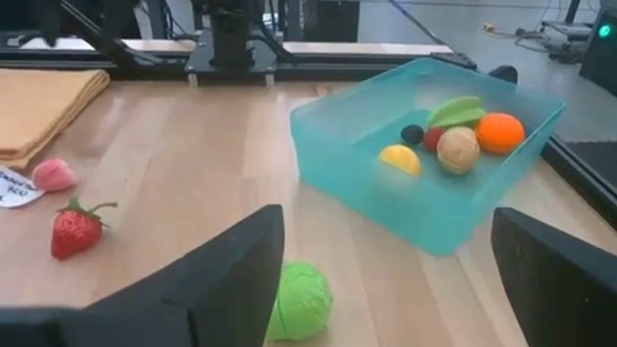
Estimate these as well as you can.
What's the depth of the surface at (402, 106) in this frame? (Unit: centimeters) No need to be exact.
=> Roughly 52 cm from the viewpoint.
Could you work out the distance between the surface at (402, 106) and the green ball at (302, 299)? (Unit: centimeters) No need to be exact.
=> My estimate is 33 cm.
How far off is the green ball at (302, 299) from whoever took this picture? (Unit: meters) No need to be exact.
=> The depth is 0.26 m.
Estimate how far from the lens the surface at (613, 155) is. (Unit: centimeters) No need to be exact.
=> Somewhere near 197 cm.
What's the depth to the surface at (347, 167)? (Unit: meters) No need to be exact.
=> 0.36 m, roughly.
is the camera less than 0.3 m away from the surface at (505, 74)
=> no
